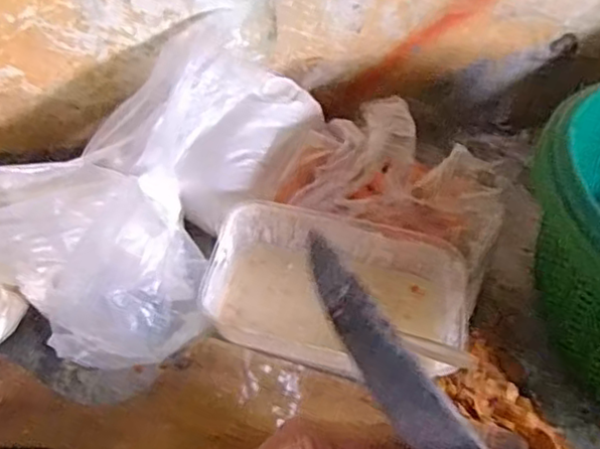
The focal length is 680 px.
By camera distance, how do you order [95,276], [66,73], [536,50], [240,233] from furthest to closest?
[536,50], [66,73], [240,233], [95,276]

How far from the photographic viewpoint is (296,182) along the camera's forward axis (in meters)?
0.53

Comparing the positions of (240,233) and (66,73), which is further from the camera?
(66,73)

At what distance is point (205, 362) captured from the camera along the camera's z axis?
1.439 ft

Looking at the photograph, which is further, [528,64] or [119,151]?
[528,64]

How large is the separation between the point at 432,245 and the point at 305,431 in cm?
20.9

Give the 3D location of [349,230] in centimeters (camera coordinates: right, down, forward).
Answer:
(3.7, 0.4, 51.4)

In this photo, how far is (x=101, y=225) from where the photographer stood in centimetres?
38.9

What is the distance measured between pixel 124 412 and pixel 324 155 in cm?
23.6

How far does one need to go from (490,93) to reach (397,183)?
0.733 ft

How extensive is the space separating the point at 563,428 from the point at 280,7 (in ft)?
1.27

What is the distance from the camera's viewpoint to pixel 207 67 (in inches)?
21.58

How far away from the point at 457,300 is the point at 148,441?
0.724ft

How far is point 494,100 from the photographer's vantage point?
70.8 cm

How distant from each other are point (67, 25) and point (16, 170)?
0.18 m

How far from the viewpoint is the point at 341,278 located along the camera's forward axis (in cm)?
31.2

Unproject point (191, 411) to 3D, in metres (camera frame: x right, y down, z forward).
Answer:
(-0.065, 0.113, 0.414)

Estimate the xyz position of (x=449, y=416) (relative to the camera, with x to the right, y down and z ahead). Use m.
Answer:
(0.068, 0.088, 0.321)

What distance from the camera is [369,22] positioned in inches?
24.06

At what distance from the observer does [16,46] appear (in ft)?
1.77

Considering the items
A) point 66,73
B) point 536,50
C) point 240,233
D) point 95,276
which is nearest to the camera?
point 95,276

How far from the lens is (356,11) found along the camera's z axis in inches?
23.59

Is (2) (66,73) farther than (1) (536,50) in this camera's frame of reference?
No
